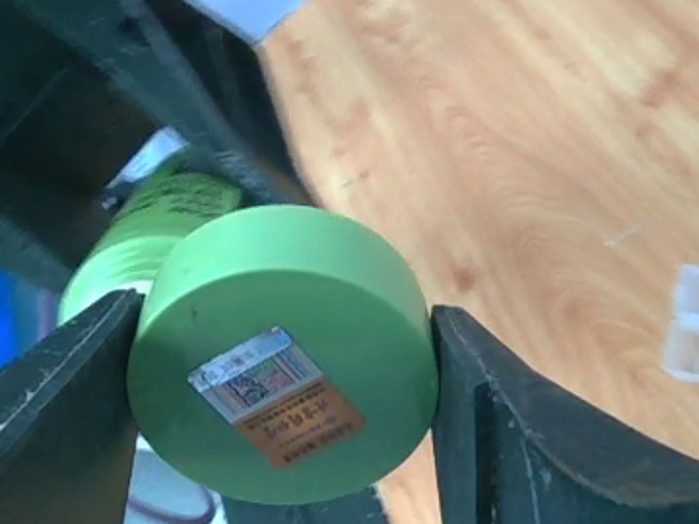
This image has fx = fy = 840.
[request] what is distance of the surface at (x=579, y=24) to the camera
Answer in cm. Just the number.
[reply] 55.9
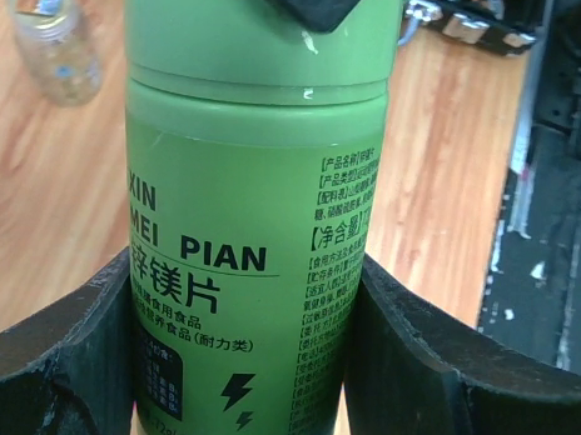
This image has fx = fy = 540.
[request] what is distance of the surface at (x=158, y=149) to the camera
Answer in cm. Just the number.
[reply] 8.9
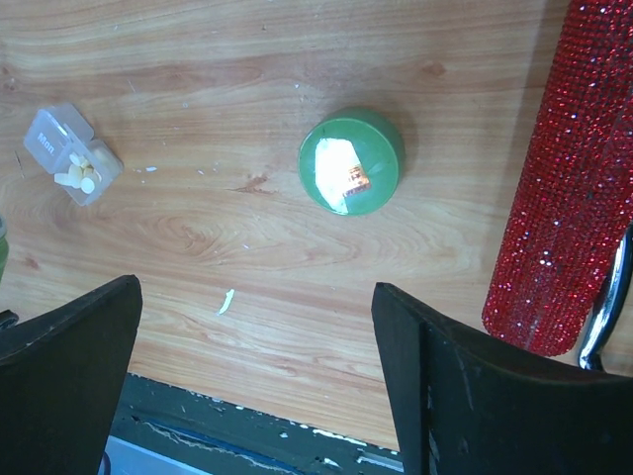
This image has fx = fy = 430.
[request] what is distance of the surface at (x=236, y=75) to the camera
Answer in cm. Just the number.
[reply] 21.6
